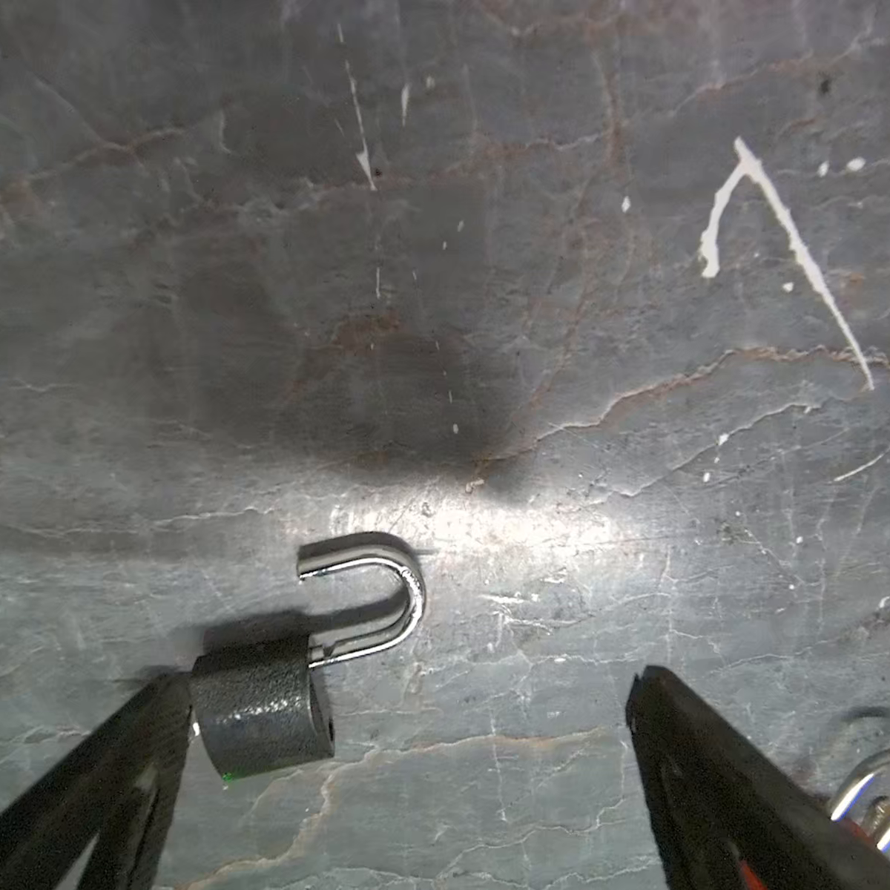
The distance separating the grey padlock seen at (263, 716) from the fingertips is 4.7 cm.
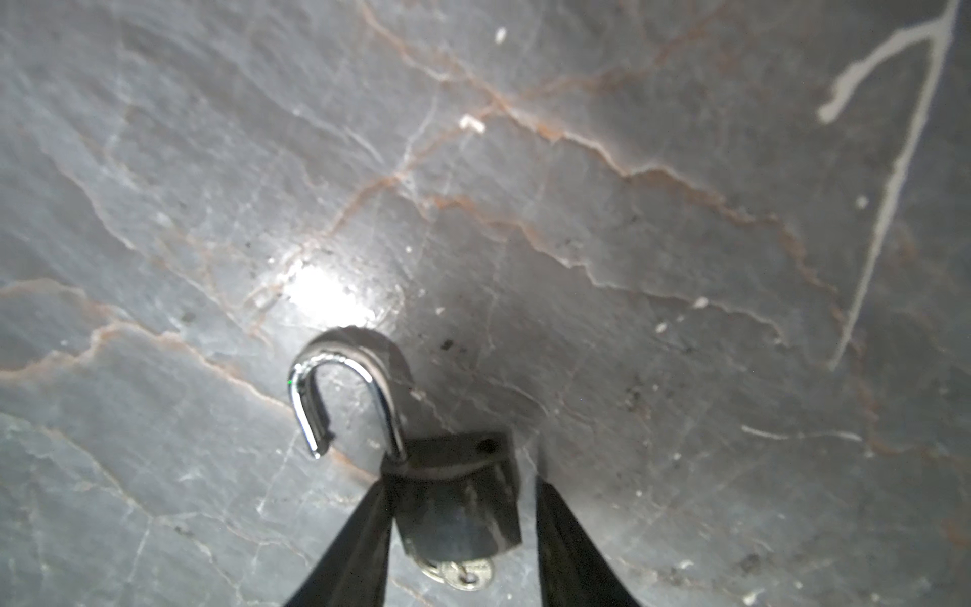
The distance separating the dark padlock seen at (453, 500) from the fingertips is 1.9 cm.
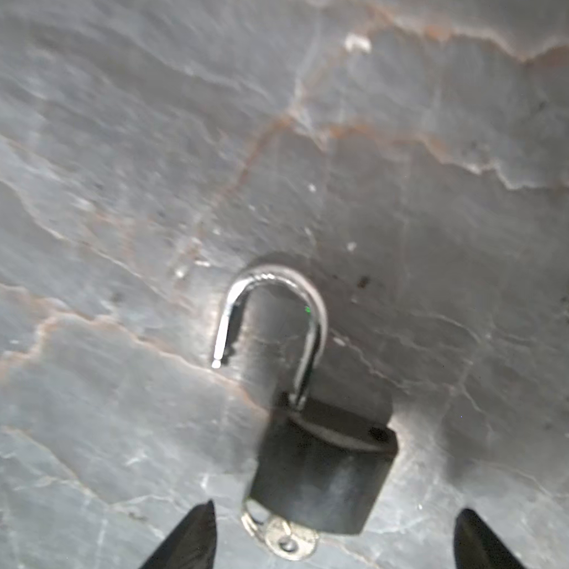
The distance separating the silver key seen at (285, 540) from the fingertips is 3.0 cm.
